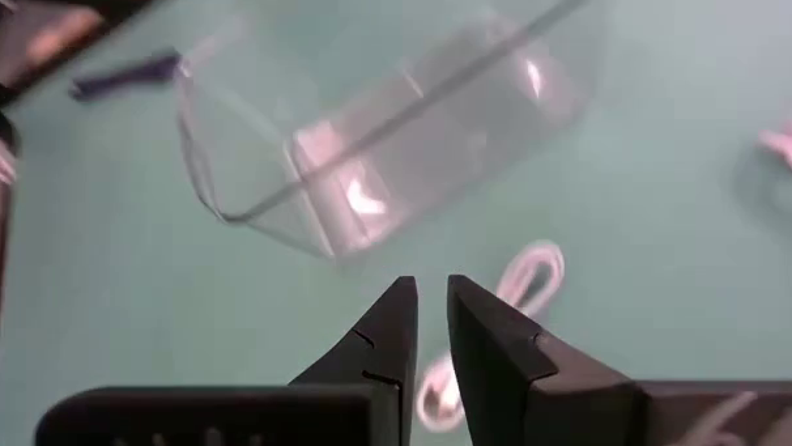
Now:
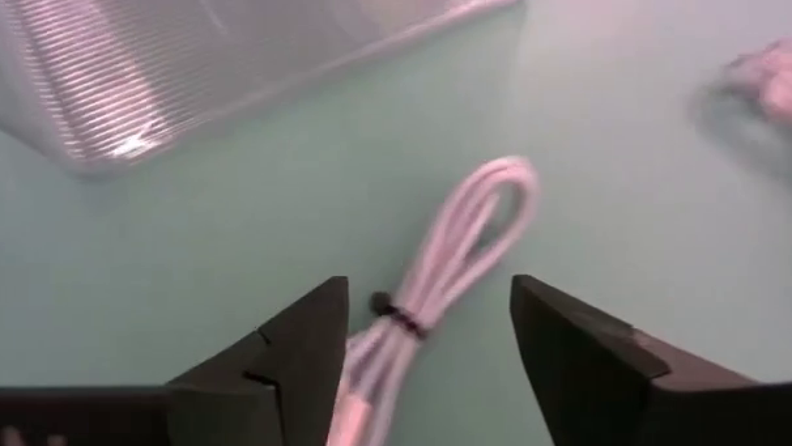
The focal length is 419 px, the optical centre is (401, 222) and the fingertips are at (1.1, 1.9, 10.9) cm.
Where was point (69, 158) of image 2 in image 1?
[328, 256]
